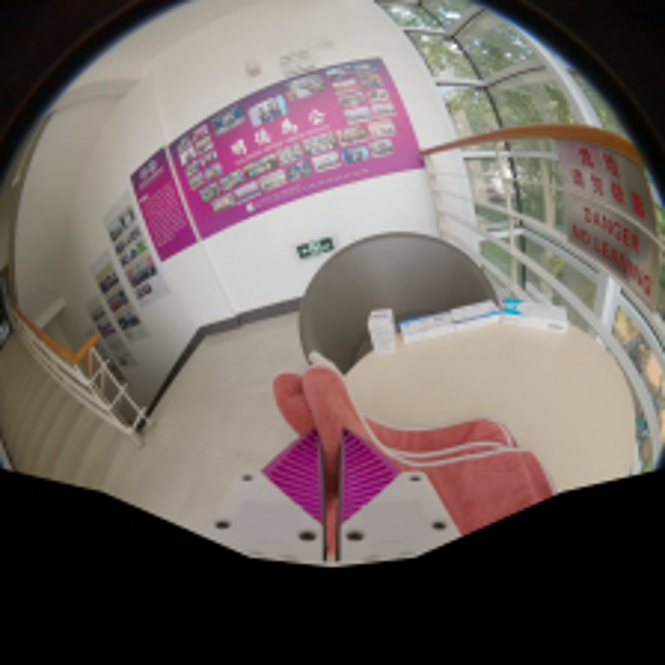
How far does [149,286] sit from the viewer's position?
2.623m

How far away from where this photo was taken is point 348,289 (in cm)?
110.4

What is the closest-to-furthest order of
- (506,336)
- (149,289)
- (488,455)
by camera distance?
(488,455) < (506,336) < (149,289)

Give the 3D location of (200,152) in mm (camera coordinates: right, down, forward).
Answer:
(-1257, -1695, 1766)

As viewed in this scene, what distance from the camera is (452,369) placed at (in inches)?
16.25

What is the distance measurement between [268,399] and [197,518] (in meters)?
0.939

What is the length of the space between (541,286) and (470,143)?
6.556 ft

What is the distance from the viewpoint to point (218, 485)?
1.149m

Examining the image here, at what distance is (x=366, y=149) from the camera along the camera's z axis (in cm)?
172.7

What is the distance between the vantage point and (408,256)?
1.071 meters

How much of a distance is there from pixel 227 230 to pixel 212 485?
7.134ft

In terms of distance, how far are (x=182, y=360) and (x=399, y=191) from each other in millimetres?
2886

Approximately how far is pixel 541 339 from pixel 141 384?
17.475 ft

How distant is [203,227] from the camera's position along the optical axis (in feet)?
7.306

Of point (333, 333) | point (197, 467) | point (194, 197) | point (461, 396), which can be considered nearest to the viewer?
point (461, 396)

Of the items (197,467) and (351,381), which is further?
(197,467)

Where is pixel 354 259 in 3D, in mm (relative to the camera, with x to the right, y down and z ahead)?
(95, -314, 1105)

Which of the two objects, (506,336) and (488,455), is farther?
(506,336)

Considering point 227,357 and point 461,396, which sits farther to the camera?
point 227,357

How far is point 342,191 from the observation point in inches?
77.65

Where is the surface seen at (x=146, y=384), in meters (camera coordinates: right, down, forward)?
(-3.381, 0.961, 3.750)

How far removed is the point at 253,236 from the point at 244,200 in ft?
1.193

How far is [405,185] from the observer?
1874 millimetres
